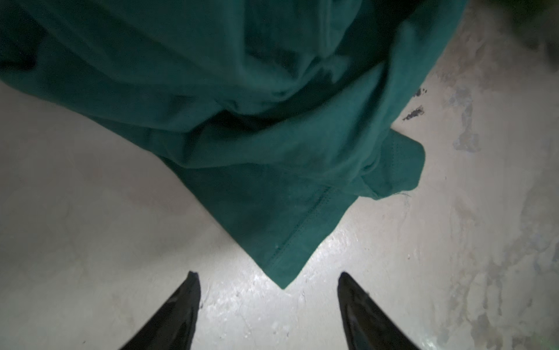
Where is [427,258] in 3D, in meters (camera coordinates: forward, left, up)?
(0.174, -0.142, -0.074)

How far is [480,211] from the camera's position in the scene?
0.186 m

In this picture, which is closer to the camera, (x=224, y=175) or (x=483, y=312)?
(x=224, y=175)

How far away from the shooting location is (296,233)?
0.478ft

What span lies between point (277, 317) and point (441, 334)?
0.159 metres

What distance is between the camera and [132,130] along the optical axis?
0.116 metres

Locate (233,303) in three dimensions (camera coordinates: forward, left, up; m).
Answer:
(0.139, 0.025, -0.089)

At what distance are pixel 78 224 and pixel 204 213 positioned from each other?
74 millimetres

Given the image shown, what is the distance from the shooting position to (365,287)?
0.161 m

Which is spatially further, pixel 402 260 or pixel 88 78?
pixel 402 260

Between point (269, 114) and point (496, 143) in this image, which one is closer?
point (269, 114)

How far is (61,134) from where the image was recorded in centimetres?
11.6

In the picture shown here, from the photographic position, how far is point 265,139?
9.5 centimetres

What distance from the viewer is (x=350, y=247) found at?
15.8 centimetres

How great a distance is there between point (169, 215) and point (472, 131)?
10.64 inches

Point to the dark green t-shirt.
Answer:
[242,121]

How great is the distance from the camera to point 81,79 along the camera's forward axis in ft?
0.316

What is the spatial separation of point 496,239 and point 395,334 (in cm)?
22.6
